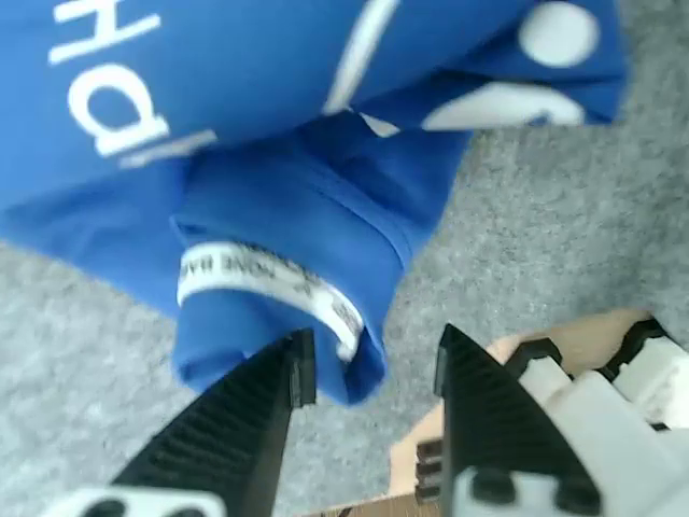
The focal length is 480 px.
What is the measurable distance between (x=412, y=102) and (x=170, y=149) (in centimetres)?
5.0

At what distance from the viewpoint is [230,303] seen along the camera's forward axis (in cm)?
11.7

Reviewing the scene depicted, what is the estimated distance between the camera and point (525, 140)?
159 mm

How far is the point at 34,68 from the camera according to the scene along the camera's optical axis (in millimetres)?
82

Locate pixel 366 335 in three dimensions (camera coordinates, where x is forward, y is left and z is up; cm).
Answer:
(15.6, -0.8, -2.4)

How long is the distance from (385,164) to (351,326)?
0.047 metres

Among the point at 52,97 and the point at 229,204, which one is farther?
the point at 229,204

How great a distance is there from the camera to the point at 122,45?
83 mm

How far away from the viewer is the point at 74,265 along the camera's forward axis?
0.481 ft

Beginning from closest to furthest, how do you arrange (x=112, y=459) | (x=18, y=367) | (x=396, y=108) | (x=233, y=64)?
(x=233, y=64), (x=396, y=108), (x=18, y=367), (x=112, y=459)

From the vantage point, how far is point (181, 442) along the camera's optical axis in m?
0.089

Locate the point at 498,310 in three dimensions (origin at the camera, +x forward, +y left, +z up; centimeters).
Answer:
(18.8, -6.0, -2.0)

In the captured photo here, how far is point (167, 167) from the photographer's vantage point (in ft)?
0.423

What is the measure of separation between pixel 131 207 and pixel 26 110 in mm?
56

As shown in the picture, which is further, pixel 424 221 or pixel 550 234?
pixel 550 234

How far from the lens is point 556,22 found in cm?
8.4

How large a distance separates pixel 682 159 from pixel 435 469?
16.4cm

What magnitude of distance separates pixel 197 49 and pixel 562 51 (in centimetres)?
6.3

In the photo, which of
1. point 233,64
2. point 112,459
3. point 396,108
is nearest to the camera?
point 233,64

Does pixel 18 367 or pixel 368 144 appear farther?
pixel 18 367

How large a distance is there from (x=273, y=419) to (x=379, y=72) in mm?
69

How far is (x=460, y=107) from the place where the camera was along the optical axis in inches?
3.99

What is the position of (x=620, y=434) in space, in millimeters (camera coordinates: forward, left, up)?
(159, -91, -57)
